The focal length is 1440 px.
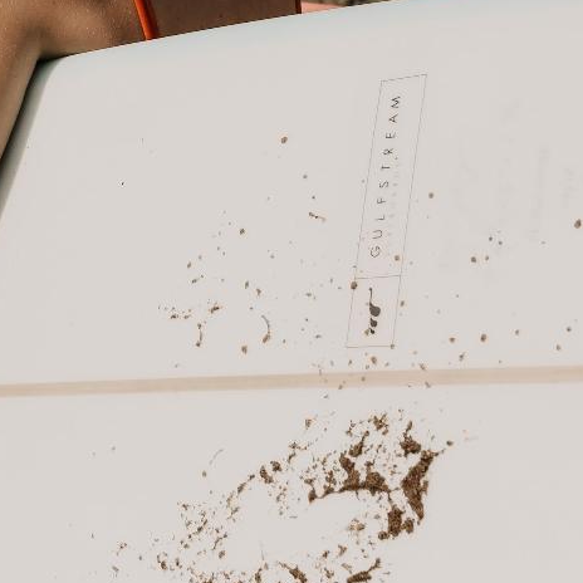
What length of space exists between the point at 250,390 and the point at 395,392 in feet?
0.57

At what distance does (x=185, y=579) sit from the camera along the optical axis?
1.54 metres

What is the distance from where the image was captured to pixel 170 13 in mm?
1742

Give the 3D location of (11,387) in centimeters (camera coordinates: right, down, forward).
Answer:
(-33, 11, 170)

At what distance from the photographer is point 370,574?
1453 millimetres

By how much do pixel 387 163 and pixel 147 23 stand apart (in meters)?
0.36

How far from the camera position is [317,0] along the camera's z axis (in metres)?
11.6

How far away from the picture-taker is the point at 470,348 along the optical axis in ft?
4.86

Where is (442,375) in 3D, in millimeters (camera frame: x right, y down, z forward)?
(154, 84, 1484)

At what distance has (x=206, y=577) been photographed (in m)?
1.53

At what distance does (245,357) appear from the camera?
1607 mm

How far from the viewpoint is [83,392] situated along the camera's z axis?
1668mm

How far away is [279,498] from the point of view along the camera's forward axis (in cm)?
153

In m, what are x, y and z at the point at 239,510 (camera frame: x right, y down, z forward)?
(-0.06, 0.23, 1.54)

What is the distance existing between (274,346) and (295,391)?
63 mm

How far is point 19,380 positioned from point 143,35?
0.44 metres

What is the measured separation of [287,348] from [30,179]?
0.42m
